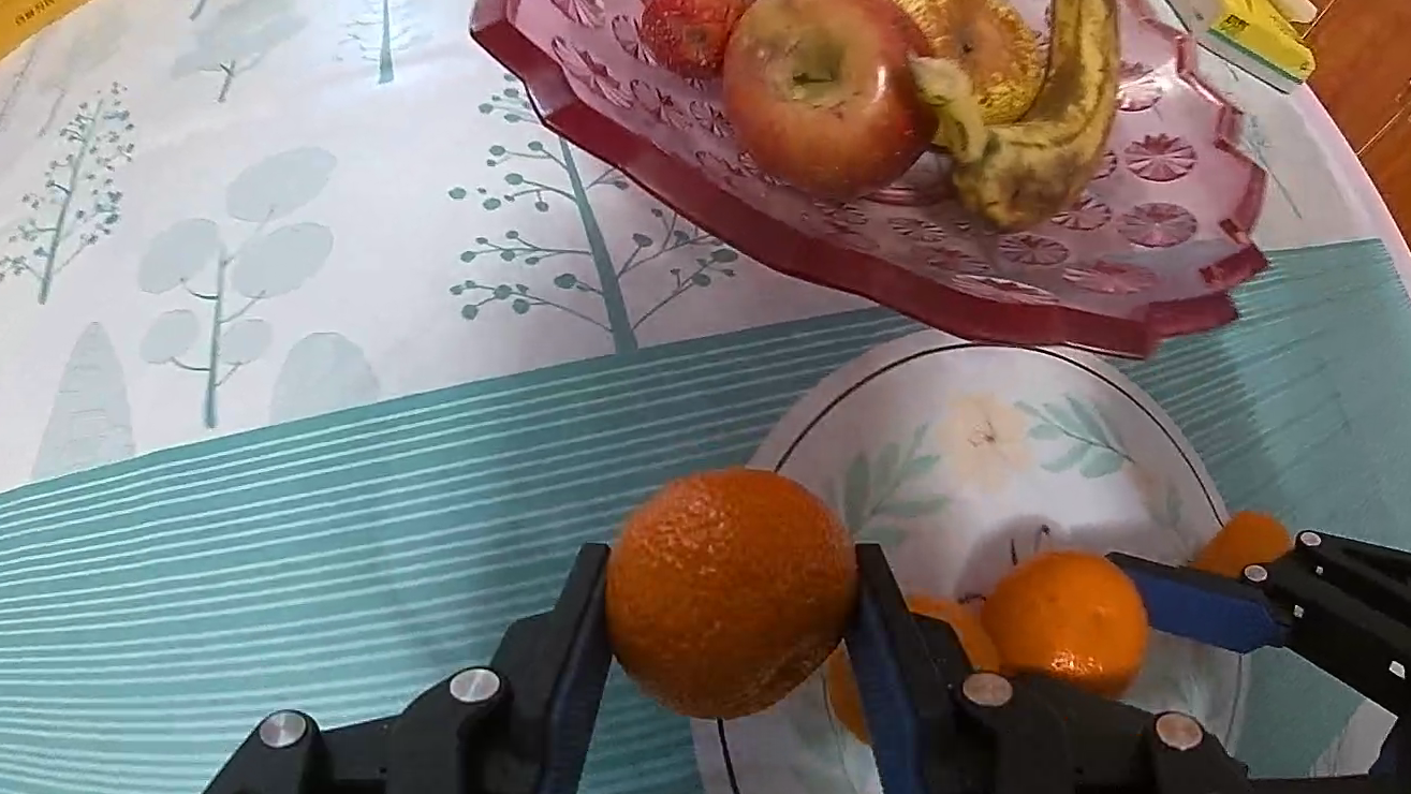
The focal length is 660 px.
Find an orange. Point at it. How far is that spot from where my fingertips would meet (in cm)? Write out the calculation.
Where the fingertips would meet: pixel (718, 569), depth ≈ 13.1 cm
Orange: pixel (733, 568), depth ≈ 9.3 cm
Forward = object depth - fingertip depth = 9.3 - 13.1 = -3.8 cm
Right of the fingertips ≈ 0.2 cm
Down from the fingertips ≈ -1.0 cm
Distance = √(forward² + right² + down²) = √((-3.8)² + 0.2² + (-1.0)²) = 3.9 cm
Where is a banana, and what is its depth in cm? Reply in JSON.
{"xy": [1025, 171], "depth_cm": 16.4}
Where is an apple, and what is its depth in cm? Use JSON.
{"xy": [822, 102], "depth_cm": 15.8}
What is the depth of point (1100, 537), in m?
0.18
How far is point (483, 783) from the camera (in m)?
0.07
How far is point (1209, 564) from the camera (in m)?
0.16
